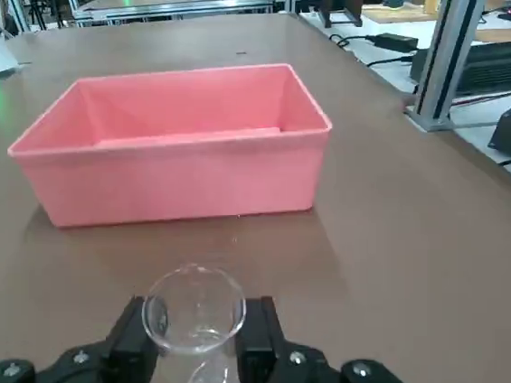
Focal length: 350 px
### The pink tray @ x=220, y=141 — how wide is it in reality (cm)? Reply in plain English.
The real-world width of the pink tray @ x=220, y=141 is close to 30.3cm.

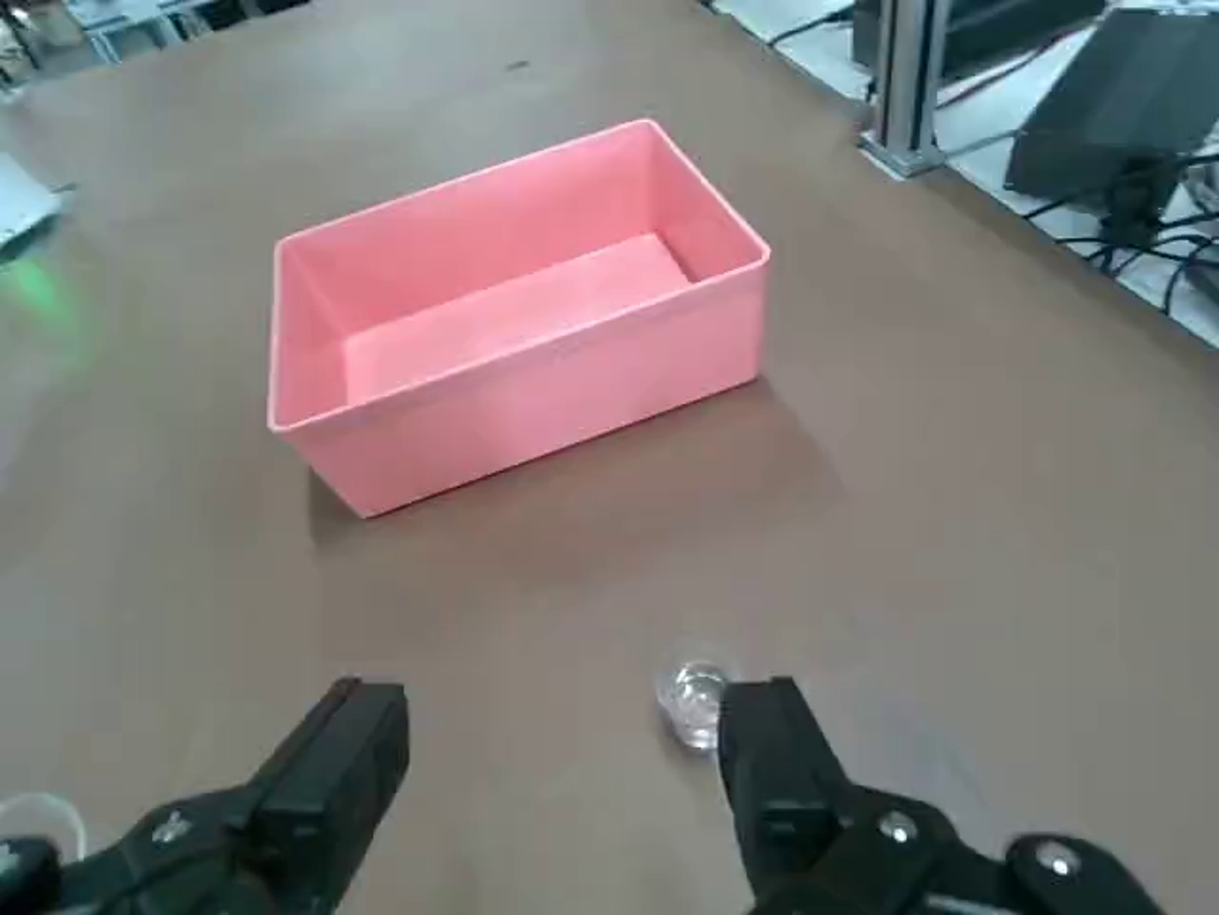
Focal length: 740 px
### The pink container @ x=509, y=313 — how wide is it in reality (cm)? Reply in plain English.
The real-world width of the pink container @ x=509, y=313 is close to 31.9cm.

